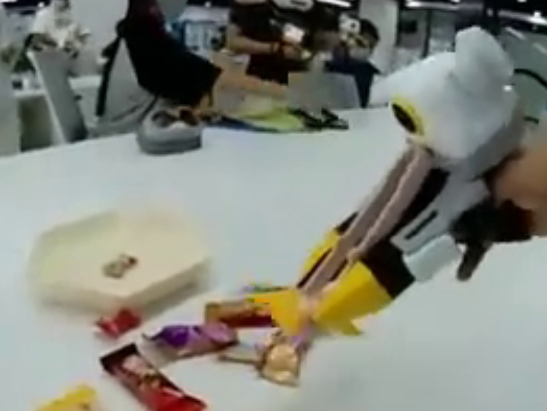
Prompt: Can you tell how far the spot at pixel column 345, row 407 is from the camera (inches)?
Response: 12.4 inches.

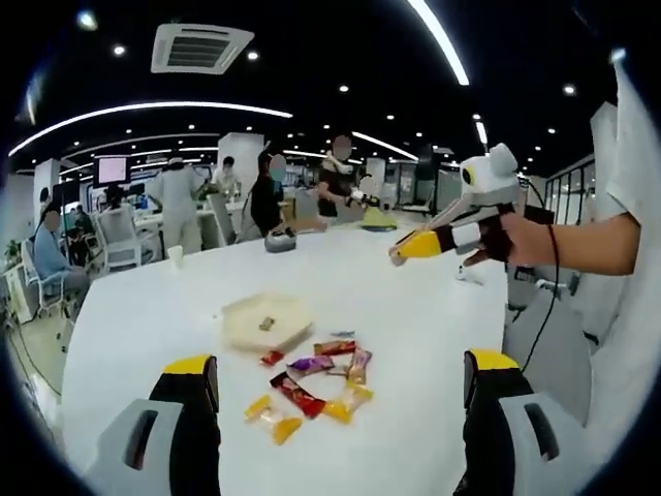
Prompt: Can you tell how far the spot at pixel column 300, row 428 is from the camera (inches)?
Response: 9.2 inches.

